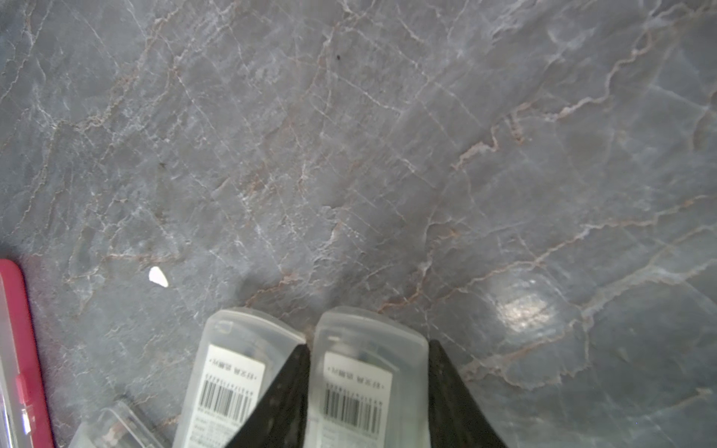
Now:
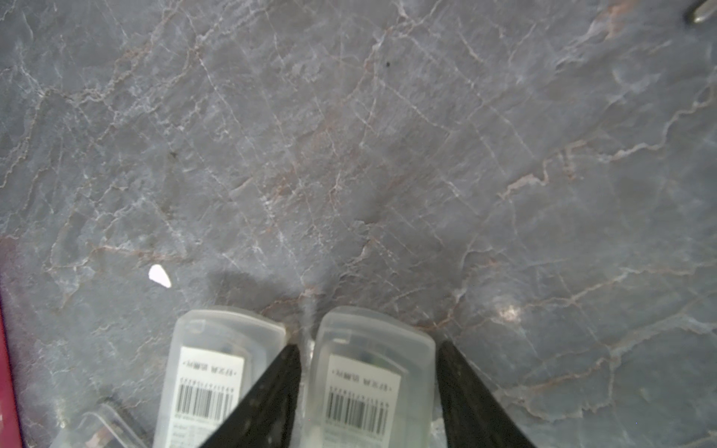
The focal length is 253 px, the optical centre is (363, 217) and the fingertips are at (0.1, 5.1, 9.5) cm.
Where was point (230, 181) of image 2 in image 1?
[211, 183]
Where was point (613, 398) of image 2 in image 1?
[591, 360]
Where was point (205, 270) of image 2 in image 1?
[196, 267]
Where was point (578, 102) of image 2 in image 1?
[518, 67]
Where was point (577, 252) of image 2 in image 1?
[535, 213]
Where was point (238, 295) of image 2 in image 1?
[226, 288]
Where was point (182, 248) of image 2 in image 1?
[175, 249]
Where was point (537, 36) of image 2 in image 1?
[471, 11]
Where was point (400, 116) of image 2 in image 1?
[354, 103]
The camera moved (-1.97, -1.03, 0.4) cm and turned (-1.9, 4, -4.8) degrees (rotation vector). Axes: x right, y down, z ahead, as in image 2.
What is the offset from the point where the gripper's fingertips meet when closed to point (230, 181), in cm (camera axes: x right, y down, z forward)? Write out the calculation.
Match in image 1: (211, 183)
Lens distortion: small
With the camera's turn undone = (211, 183) rotated by (1.9, -4, 4.8) degrees = (189, 159)
Shift in x = 189 - 230 = -41 px
Pixels from centre = 189 - 363 = -174 px
Depth = (focal length · move right - pixels from centre · move ahead) / shift = (253 · (-1.97) - (-174) · 0.4) / (-41) = (-498.41 - (-69.6)) / (-41) = -428.81 / (-41) = 10.5 cm
Right of the camera = (x - centre x) · depth / focal length = (230 - 363) · 10.5 / 253 = -5.5 cm
Down from the camera = (y - centre y) · depth / focal length = (181 - 217) · 10.5 / 253 = -1.5 cm
From the fingertips = (right, down, depth) - fingertips = (-5.5, -1.5, 10.5) - (0.1, 5.1, 9.5) = (-5.6, -6.6, 1.0) cm
Between the fingers? no
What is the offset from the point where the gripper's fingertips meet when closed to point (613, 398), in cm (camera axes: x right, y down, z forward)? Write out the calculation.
Match in image 1: (591, 360)
Lens distortion: small
With the camera's turn undone = (591, 360) rotated by (1.9, -4, 4.8) degrees = (546, 358)
Shift in x = 546 - 613 = -67 px
Pixels from centre = 546 - 363 = 183 px
Depth = (focal length · move right - pixels from centre · move ahead) / shift = (253 · (-1.97) - 183 · 0.4) / (-67) = (-498.41 - 73.2) / (-67) = -571.61 / (-67) = 8.5 cm
Right of the camera ≈ 8.5 cm
Down from the camera ≈ 5.7 cm
From the fingertips = (right, down, depth) - fingertips = (8.5, 5.7, 8.5) - (0.1, 5.1, 9.5) = (8.4, 0.6, -1.0) cm
Between the fingers? no
